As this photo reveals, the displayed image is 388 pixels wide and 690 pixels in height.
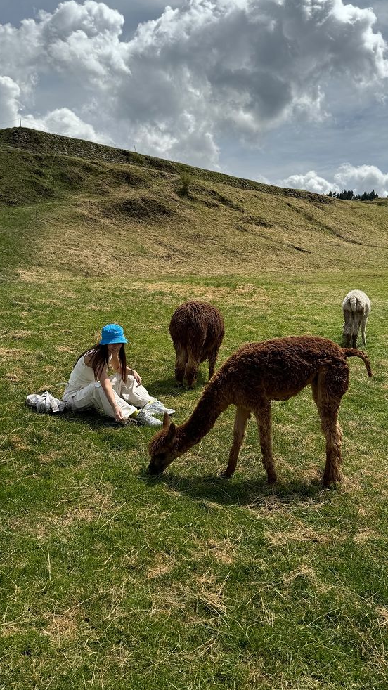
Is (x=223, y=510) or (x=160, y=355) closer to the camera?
(x=223, y=510)

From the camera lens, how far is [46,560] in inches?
162

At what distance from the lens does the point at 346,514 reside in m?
4.92

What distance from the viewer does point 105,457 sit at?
5922 mm

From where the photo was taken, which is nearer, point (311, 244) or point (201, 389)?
point (201, 389)

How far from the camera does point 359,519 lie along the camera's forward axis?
4.82 meters

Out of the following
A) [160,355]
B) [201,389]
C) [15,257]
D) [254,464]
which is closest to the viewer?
[254,464]

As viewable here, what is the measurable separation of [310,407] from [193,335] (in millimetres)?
2672

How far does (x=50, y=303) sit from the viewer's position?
15174 mm

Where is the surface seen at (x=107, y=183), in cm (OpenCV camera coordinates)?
(-812, -1529, 3996)

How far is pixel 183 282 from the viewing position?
22.8 metres

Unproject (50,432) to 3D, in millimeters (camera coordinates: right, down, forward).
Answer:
(-2180, 1324, 6487)

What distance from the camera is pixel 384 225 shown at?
57.7 metres

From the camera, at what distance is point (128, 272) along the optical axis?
25.6 meters

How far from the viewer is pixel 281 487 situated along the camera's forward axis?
543 centimetres

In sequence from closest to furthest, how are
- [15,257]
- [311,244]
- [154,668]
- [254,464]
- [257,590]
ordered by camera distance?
[154,668] → [257,590] → [254,464] → [15,257] → [311,244]

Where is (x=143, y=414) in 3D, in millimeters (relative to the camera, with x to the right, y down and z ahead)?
(-834, 1145, 6982)

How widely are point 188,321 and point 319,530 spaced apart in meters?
4.85

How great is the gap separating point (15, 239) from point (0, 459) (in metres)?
21.6

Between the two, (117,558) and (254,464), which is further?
(254,464)

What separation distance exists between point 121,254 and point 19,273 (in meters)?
9.26

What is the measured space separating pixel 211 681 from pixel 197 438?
2.70 meters

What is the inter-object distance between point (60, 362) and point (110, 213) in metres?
27.5
